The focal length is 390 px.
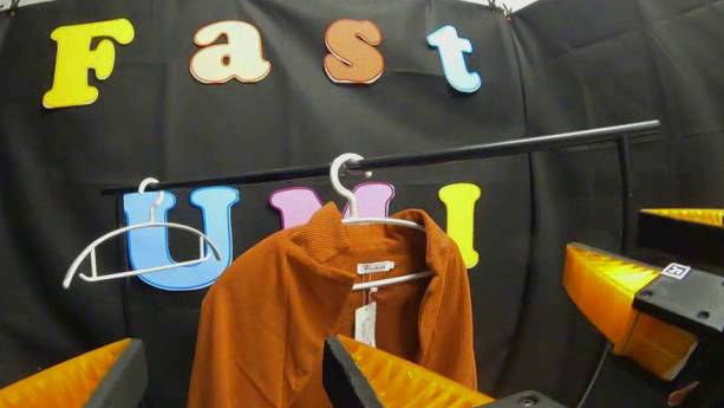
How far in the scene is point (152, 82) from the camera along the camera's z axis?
35.67 inches

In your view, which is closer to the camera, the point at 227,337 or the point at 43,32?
the point at 227,337

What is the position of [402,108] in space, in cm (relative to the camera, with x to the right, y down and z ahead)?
(13.9, -33.2, 115.9)

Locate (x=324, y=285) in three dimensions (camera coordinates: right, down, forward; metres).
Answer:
(-0.040, 0.109, 0.440)

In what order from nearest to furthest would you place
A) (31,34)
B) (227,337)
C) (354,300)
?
(227,337) → (354,300) → (31,34)

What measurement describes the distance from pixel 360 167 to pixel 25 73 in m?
1.089

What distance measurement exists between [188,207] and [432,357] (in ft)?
2.502

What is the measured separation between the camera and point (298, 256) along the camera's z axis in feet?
1.445

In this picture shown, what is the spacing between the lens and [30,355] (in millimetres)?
721

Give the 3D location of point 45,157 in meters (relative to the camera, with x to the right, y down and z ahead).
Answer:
(-0.874, -0.134, 0.777)

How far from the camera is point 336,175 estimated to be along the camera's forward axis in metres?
0.496

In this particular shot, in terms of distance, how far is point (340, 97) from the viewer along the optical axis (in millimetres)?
1097

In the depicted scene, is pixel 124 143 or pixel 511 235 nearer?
pixel 124 143

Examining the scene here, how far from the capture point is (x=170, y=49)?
36.50 inches

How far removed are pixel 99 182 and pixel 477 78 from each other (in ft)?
4.212

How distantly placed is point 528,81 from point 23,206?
1.779 metres

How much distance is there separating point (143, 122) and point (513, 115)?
4.068 ft

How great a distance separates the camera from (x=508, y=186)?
1.239 m

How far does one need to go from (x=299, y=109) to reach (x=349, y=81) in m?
0.192

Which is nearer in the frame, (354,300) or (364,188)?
(354,300)

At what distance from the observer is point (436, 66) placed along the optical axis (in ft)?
3.927

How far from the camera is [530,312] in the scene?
1.242 metres

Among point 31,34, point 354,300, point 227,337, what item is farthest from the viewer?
point 31,34
